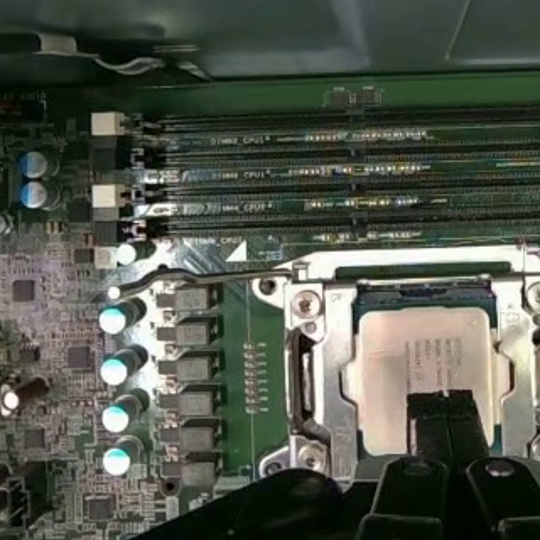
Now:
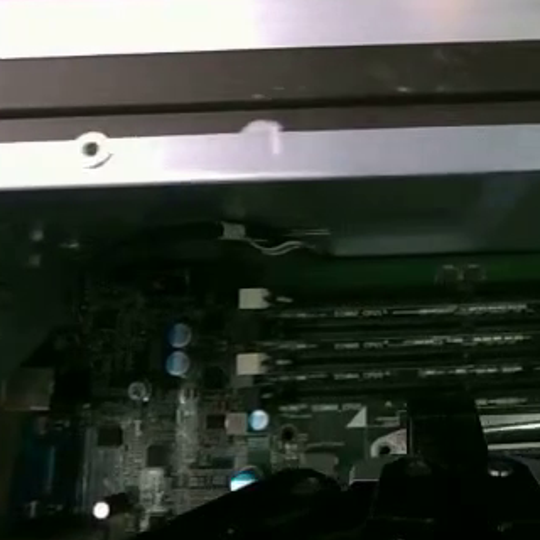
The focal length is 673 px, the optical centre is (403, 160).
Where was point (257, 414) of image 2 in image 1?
[124, 248]
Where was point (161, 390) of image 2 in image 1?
[24, 224]
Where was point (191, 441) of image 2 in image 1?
[60, 275]
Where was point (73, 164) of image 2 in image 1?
out of view
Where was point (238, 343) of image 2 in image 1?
[94, 173]
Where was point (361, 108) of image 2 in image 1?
moved
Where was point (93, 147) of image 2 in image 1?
out of view
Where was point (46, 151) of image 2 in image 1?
out of view
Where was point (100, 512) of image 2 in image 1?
out of view
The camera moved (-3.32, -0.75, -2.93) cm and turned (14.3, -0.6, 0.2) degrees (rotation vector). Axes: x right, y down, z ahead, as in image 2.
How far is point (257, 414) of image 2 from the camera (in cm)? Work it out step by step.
Match in image 1: (124, 248)
Lens distortion: small
With the camera's turn undone = (124, 248) rotated by (-14.3, 0.6, -0.2) degrees = (114, 429)
Shift in x = 114 - 257 = -143 px
Pixels from centre = 114 - 403 = -289 px
Depth = (focal length × move right - pixels from centre × move ahead) / shift = (673 × (-3.32) - (-289) × (-2.93)) / (-143) = (-2234.36 - 846.77) / (-143) = -3081.13 / (-143) = 21.5 cm
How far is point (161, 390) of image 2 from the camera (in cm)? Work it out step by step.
Match in image 1: (24, 224)
Lens distortion: small
With the camera's turn undone = (24, 224) rotated by (-14.3, 0.6, -0.2) degrees = (12, 402)
Shift in x = 12 - 161 = -149 px
Pixels from centre = 12 - 403 = -391 px
Depth = (focal length × move right - pixels from centre × move ahead) / shift = (673 × (-3.32) - (-391) × (-2.93)) / (-149) = (-2234.36 - 1145.63) / (-149) = -3379.99 / (-149) = 22.7 cm
